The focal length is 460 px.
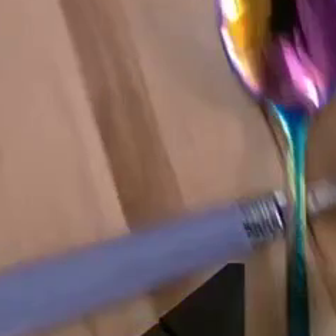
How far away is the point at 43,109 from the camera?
0.451ft

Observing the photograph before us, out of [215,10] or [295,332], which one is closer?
[295,332]

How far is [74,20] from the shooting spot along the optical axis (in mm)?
140

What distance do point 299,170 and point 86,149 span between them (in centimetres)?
5.8

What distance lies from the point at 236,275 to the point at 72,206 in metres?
0.055

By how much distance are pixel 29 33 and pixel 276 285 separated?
9.8 centimetres

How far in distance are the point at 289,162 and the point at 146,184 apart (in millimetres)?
38

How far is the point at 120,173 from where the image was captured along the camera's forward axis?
128mm

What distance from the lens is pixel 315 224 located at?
0.112m

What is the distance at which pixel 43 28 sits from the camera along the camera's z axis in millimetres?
142

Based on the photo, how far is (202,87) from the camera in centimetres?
12.6

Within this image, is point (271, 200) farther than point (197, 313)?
Yes

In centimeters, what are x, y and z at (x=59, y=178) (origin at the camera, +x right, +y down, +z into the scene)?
(-2.8, 0.3, 13.3)

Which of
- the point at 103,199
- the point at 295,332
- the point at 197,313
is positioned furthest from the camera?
the point at 103,199

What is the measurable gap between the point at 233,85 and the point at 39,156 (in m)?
0.056

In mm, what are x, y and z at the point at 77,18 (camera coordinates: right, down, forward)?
(-24, -41, 140)

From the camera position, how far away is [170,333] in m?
0.069

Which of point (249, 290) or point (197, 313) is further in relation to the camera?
point (249, 290)

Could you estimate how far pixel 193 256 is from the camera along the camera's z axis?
11.3cm

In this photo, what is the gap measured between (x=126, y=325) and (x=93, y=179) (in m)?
0.039

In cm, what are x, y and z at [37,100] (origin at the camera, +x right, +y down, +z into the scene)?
(-3.5, -1.8, 13.9)

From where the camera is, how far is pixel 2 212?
0.136m

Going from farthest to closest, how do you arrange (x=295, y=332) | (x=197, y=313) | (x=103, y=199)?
(x=103, y=199) → (x=295, y=332) → (x=197, y=313)
